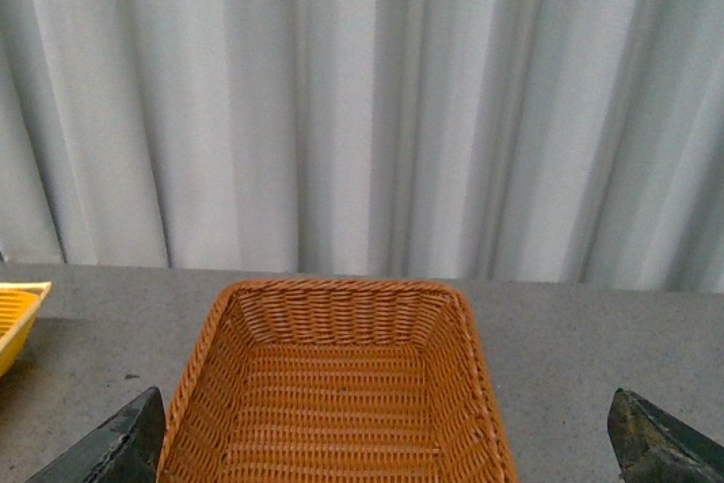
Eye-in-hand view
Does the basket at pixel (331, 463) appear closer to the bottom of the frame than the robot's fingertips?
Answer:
Yes.
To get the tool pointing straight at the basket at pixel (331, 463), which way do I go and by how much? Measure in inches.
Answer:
That's 0.3 inches left and 10.5 inches down.
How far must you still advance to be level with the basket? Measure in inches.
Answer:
Approx. 8.6 inches.
